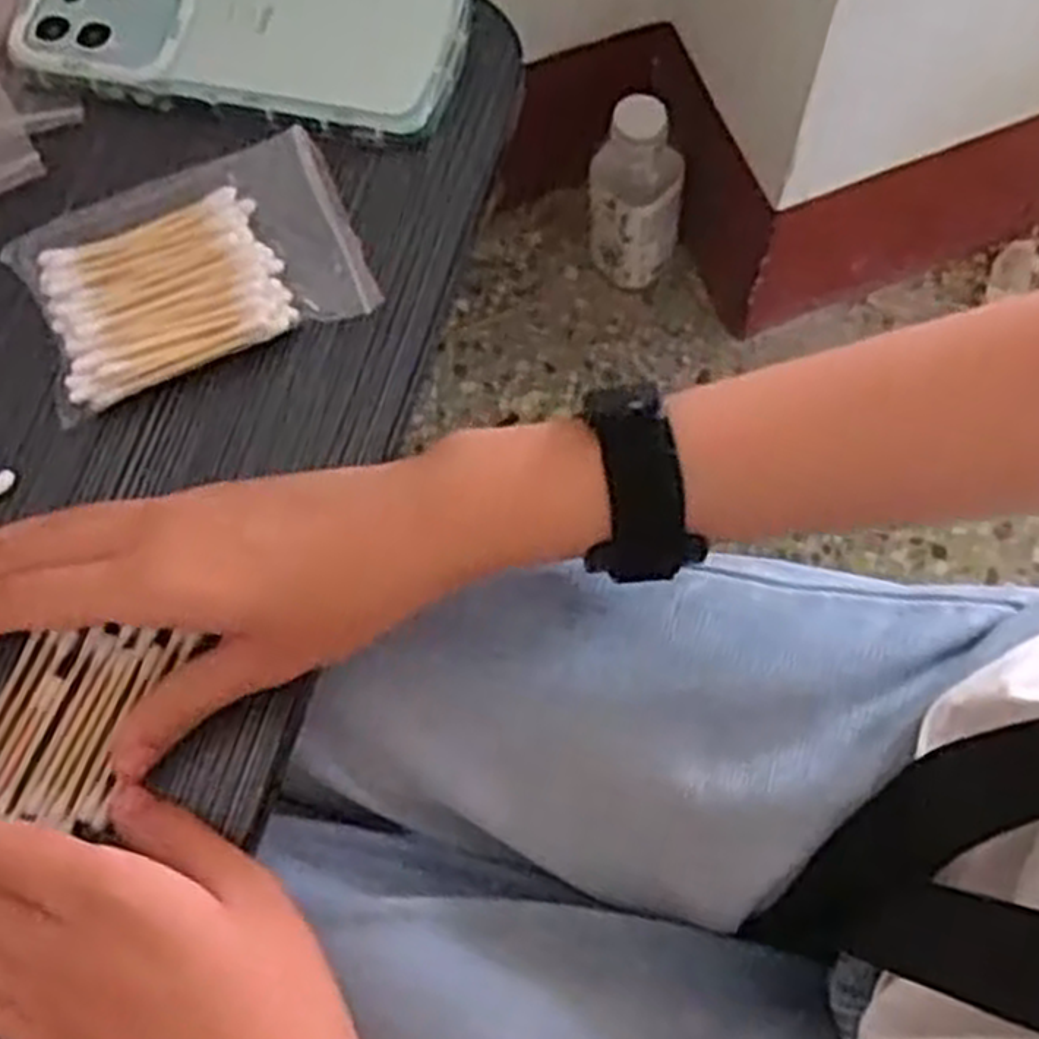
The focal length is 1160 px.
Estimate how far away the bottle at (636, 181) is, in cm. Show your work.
Edge pixels: (648, 93), (623, 291)
Physical size ≈ 15.5 cm
Apparent size = √((648 - 623)² + (291 - 93)²) = 200 px
Depth = focal length · physical size / apparent size = 1160 · 15.5 / 200 = 89.9 cm
